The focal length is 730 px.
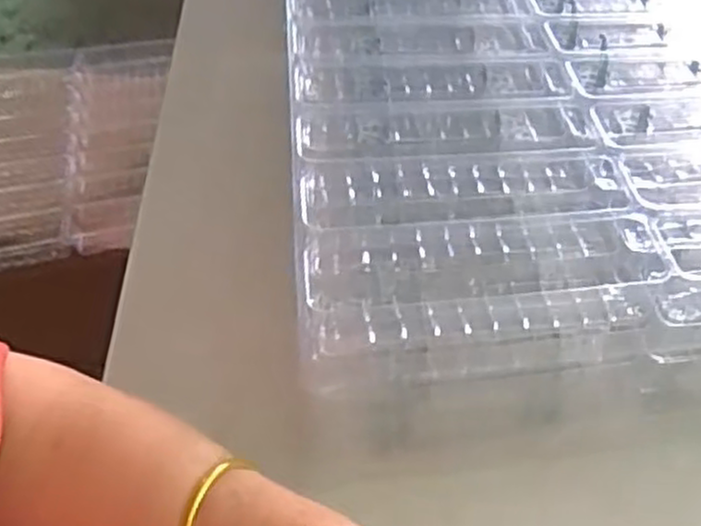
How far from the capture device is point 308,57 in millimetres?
516

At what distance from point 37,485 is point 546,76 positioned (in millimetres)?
376

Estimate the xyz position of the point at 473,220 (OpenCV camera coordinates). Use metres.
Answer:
(0.065, -0.022, 0.380)

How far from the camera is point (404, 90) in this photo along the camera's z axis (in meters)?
0.487

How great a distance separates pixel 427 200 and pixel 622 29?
0.820 ft

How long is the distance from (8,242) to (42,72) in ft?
1.090

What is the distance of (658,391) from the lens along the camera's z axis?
39.1cm

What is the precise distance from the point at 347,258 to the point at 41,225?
644mm

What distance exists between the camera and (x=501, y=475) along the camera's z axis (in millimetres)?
375

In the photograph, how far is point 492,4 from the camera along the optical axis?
56.9 centimetres

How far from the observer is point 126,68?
114.9 cm

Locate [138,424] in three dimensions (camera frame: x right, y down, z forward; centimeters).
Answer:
(-9.0, 7.2, 34.6)

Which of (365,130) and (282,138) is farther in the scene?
(282,138)

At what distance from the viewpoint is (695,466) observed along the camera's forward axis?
363mm

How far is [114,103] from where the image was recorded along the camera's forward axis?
43.11 inches

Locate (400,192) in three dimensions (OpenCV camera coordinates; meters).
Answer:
(0.030, -0.039, 0.414)

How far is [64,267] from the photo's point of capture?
35.20 inches

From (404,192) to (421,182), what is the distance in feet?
0.037

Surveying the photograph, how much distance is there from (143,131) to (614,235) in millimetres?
798
